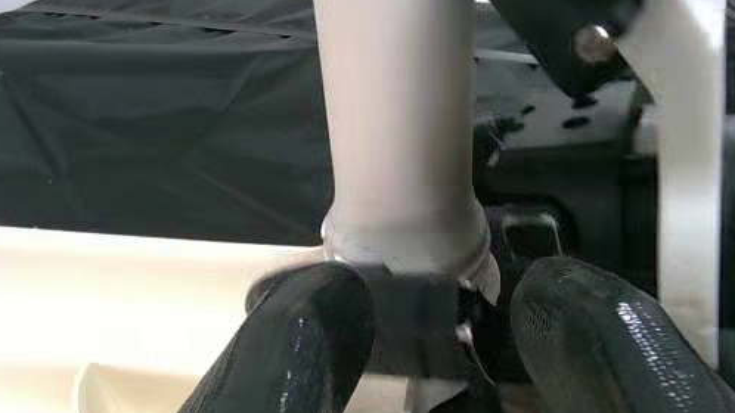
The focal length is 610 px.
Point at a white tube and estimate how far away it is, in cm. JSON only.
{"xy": [393, 5], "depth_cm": 12.2}
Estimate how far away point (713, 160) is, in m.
0.098
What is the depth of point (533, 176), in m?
0.134
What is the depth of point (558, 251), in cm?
13.1
